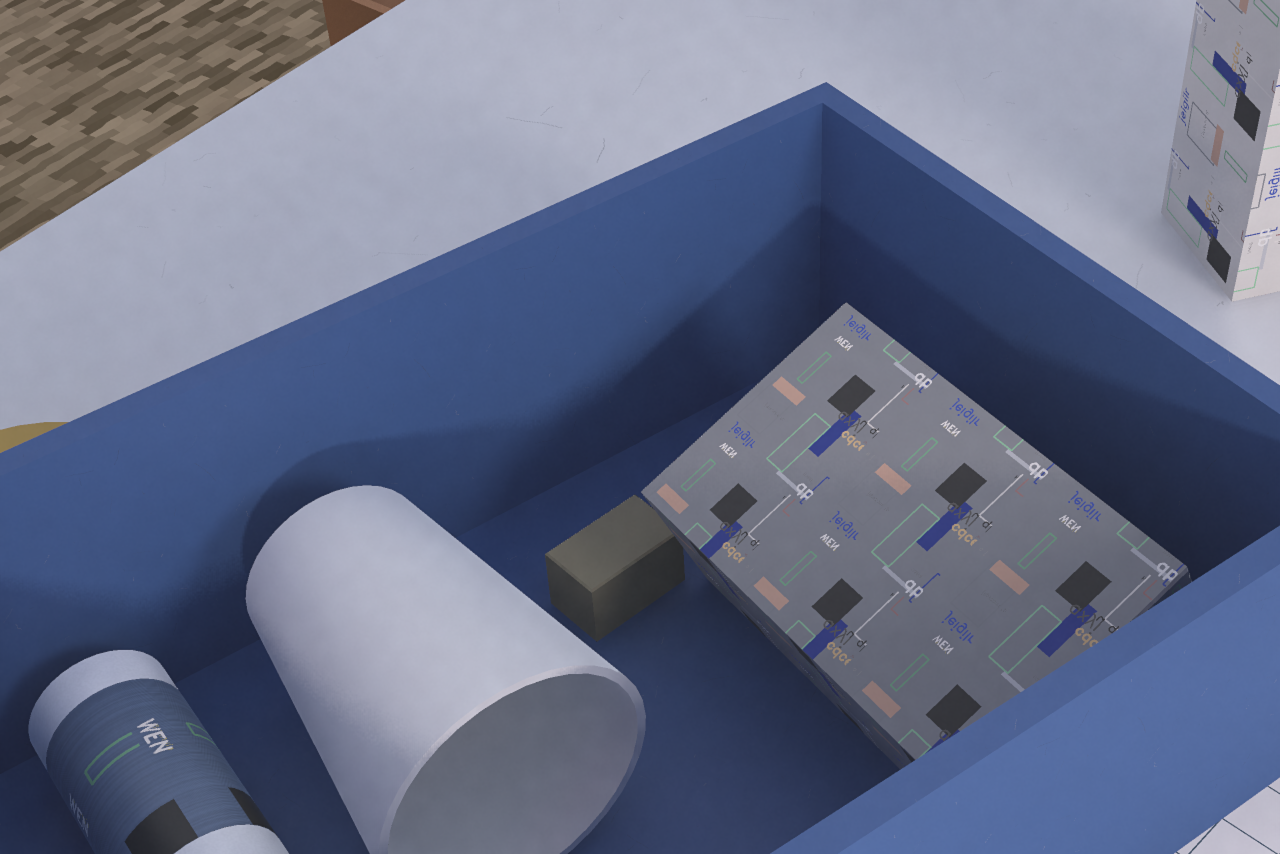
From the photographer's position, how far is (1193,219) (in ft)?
2.596

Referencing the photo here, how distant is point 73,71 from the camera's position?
8.852 ft

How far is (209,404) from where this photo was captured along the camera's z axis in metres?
0.592

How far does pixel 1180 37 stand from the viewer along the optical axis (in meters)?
0.922

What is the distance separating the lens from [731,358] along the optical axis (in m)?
0.731

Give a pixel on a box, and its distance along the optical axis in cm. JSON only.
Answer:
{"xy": [902, 539], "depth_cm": 57.7}

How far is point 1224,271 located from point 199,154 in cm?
46.6

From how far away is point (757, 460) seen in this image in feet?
2.007

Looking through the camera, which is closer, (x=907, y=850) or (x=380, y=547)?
(x=907, y=850)

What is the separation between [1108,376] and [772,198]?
0.148 m

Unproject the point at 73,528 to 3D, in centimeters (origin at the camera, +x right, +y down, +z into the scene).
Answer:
(-17.6, 3.1, 58.7)

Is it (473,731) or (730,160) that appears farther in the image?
(730,160)

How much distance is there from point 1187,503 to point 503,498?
244mm

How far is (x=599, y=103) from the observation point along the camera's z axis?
0.906 m

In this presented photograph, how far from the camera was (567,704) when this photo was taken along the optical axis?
1.959 ft

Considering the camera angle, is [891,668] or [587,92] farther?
[587,92]

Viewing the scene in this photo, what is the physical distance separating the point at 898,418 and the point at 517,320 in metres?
0.138

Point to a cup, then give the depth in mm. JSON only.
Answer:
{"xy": [421, 666], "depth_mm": 537}

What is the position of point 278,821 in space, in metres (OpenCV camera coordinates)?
(-0.116, 0.126, 0.606)
